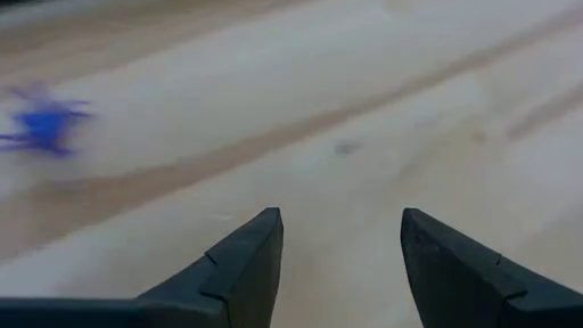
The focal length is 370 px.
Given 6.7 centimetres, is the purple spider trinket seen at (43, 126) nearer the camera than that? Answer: no
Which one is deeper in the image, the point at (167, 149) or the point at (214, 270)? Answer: point at (167, 149)
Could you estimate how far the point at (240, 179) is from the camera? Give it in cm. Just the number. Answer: 15.6
